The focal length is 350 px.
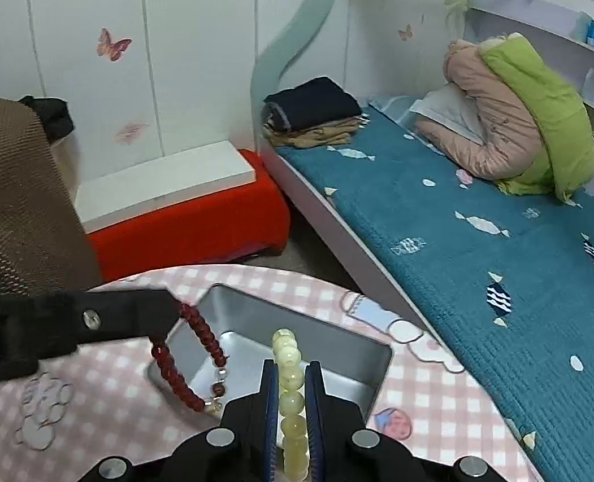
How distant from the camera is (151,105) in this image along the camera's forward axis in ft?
3.738

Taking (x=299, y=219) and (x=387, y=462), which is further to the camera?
(x=299, y=219)

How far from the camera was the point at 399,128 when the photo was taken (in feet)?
4.530

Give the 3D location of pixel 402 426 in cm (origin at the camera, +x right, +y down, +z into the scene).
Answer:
(8.3, 14.2, 23.4)

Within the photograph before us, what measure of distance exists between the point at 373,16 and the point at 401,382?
4.899ft

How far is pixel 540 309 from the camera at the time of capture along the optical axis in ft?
2.179

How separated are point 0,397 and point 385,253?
0.779 metres

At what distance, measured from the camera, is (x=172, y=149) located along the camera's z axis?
1.282m

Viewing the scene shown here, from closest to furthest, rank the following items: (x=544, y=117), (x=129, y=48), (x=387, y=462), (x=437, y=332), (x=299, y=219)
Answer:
(x=387, y=462), (x=437, y=332), (x=544, y=117), (x=129, y=48), (x=299, y=219)

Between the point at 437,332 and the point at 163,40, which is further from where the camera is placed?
the point at 163,40

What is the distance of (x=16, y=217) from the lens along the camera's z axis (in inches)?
21.98

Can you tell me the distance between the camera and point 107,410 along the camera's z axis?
0.237 meters

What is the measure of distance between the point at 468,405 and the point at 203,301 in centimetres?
23.3

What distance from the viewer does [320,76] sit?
1.352 meters

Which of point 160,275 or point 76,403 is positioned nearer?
point 76,403

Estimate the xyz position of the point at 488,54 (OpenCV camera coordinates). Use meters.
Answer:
(0.659, -0.672, 0.955)

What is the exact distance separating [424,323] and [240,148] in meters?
1.042

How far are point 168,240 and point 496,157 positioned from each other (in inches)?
44.11

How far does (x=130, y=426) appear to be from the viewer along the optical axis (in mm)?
229

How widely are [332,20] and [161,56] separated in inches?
26.33

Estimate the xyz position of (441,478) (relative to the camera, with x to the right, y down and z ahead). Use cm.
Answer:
(3.4, 5.4, 6.1)

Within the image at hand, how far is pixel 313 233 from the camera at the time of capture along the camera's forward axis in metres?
1.483

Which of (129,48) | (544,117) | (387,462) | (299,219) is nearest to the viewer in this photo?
(387,462)
